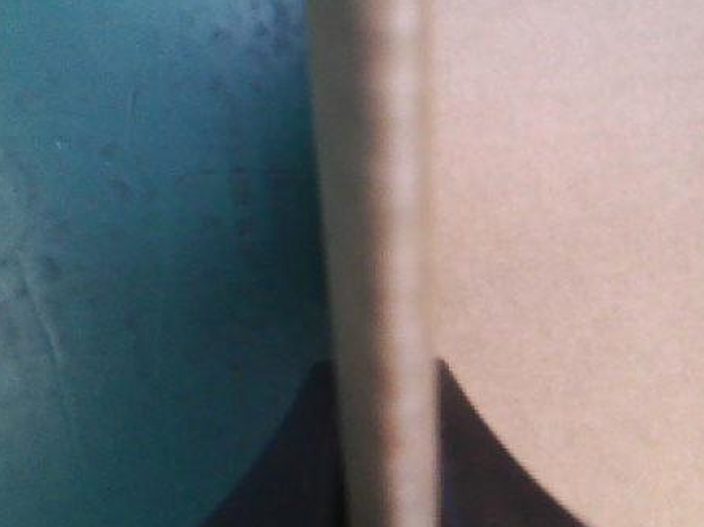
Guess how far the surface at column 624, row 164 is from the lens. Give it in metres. 0.186 metres
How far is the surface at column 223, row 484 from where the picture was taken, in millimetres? 193 millimetres
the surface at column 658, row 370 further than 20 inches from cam No
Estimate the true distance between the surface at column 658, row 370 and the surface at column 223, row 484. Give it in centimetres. 10.9 centimetres
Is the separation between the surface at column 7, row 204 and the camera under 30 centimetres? Yes
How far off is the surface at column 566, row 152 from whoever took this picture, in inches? 7.2 inches
